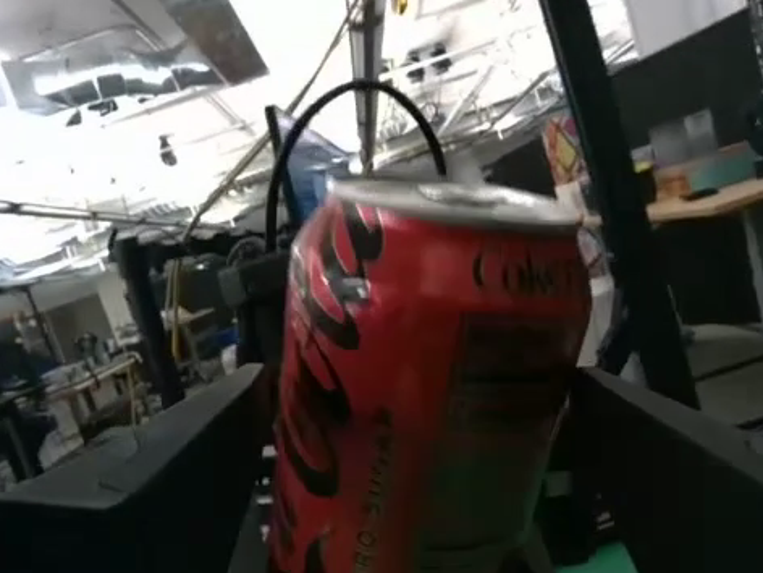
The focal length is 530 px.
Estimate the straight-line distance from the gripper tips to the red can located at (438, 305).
The red can located at (438, 305) is 1.2 in away.
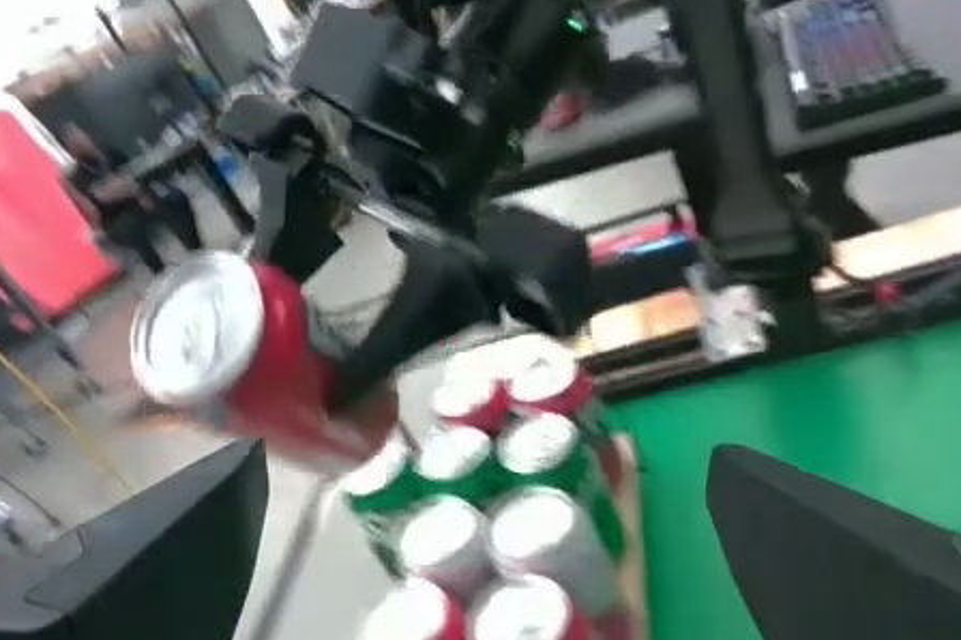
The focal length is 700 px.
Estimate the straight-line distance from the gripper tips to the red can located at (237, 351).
The red can located at (237, 351) is 5.6 in away.
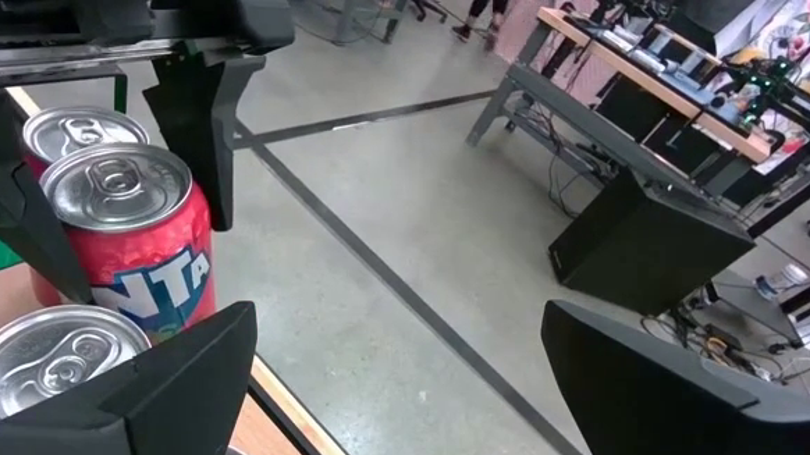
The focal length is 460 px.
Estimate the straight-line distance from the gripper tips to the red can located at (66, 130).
The red can located at (66, 130) is 8.2 in away.
